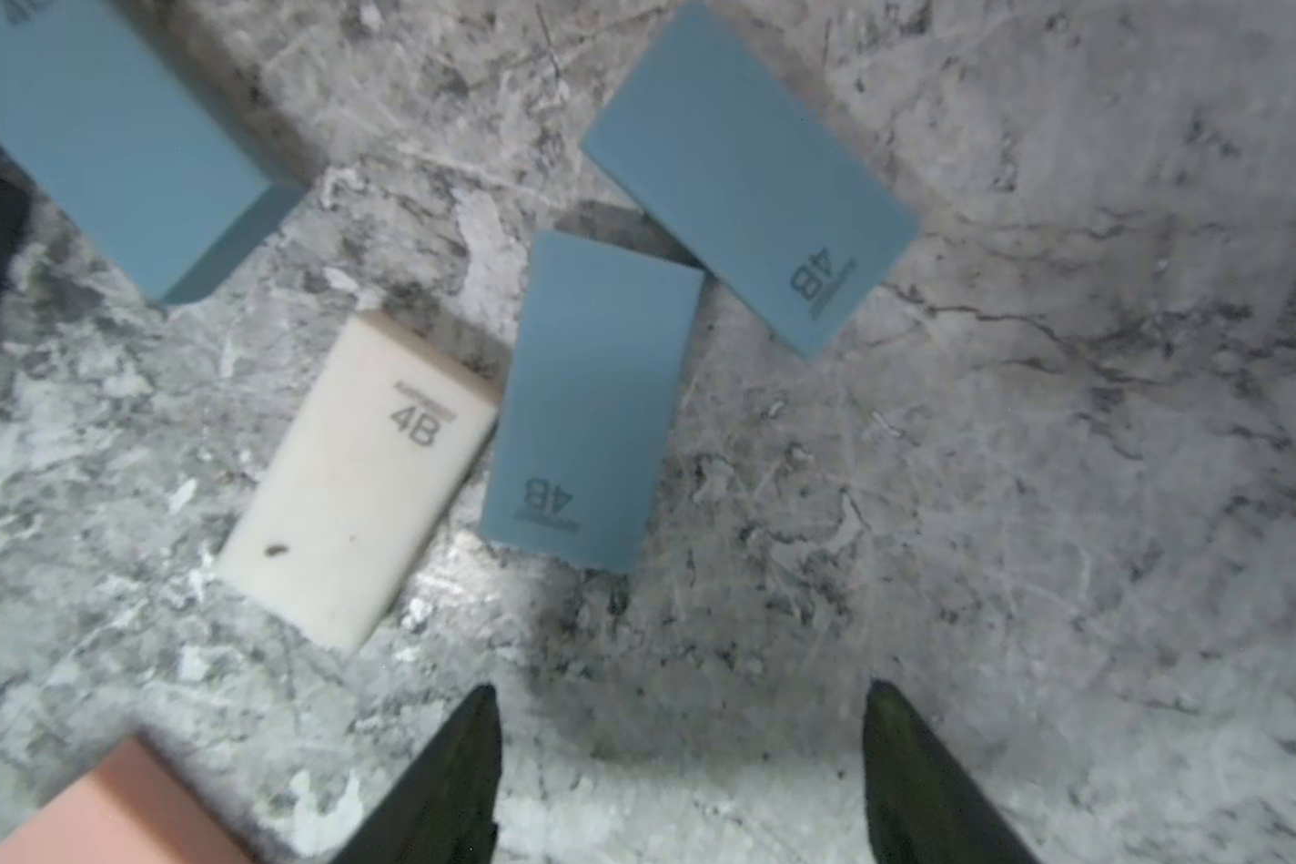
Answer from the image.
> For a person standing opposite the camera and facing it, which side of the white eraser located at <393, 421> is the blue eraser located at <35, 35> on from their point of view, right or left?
right
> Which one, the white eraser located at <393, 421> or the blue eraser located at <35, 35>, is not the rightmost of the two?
the blue eraser
